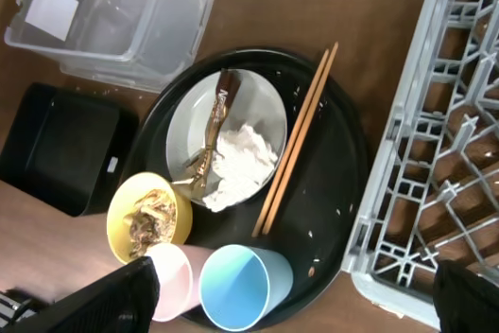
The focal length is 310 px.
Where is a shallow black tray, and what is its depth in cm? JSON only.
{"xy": [60, 149], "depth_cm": 55.6}
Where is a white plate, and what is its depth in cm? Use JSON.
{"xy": [265, 101], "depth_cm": 40.9}
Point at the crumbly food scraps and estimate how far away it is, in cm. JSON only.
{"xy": [150, 224], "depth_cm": 41.4}
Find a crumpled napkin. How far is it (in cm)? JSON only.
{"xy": [240, 163], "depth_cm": 36.6}
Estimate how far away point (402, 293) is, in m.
0.287
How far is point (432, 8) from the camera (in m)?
0.256
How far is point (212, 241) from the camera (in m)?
0.405
